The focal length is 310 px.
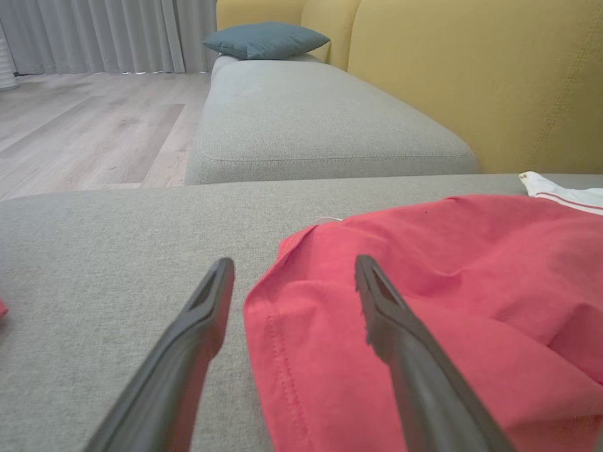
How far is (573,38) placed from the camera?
0.473 m

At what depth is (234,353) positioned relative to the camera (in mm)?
163

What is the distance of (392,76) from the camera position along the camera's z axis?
1018 mm

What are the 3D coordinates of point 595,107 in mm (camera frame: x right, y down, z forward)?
(481, -195, 499)

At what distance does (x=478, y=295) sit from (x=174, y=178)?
1185 millimetres

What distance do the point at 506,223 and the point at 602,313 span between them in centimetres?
11.4

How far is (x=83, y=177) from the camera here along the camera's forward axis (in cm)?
114.5

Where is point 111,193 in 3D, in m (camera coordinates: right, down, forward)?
(-0.213, -0.037, 0.337)

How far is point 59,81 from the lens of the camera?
2694 millimetres

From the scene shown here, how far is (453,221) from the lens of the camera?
0.235 meters

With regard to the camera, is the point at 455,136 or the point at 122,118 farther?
the point at 122,118

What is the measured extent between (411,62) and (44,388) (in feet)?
3.435

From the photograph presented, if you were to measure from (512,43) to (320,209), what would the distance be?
0.559 metres

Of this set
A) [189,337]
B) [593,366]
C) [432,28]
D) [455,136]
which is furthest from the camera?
[432,28]

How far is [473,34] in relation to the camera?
66.8 cm

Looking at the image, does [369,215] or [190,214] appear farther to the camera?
[190,214]

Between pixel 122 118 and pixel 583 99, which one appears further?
pixel 122 118

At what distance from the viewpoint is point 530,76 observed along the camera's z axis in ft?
1.767

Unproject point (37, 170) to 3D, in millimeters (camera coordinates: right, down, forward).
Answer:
(-1064, -226, 1183)

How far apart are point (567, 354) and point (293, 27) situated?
1833 millimetres

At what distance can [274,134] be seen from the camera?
0.557 meters

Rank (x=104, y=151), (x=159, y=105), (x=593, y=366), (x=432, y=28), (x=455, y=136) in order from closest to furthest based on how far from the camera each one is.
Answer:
(x=593, y=366) → (x=455, y=136) → (x=432, y=28) → (x=104, y=151) → (x=159, y=105)

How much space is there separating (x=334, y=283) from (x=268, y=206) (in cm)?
15.5
